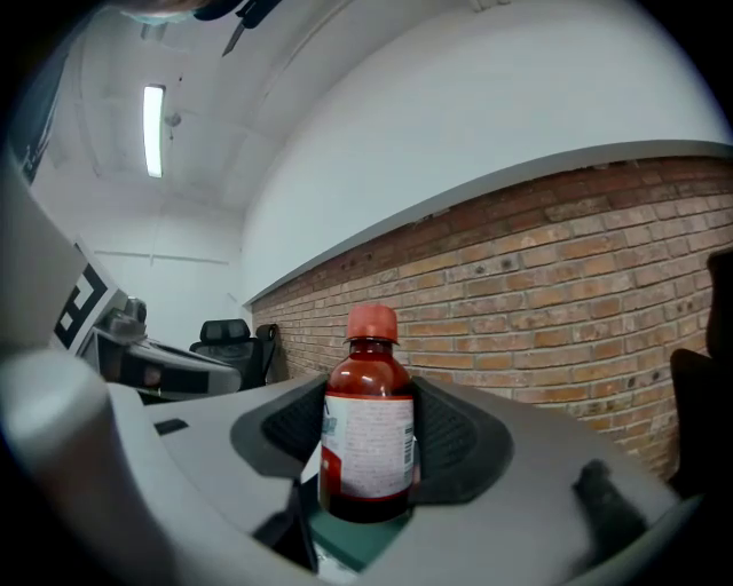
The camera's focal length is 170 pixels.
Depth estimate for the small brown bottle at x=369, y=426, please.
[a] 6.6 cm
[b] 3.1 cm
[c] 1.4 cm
[a] 6.6 cm
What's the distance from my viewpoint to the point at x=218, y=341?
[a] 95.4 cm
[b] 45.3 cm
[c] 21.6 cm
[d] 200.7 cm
[a] 95.4 cm
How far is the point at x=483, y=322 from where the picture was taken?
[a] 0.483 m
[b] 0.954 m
[a] 0.483 m
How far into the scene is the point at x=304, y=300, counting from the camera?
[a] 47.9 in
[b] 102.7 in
[a] 47.9 in
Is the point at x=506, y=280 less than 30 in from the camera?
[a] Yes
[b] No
[a] Yes
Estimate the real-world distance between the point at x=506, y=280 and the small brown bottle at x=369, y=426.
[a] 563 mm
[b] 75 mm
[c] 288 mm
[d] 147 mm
[a] 563 mm
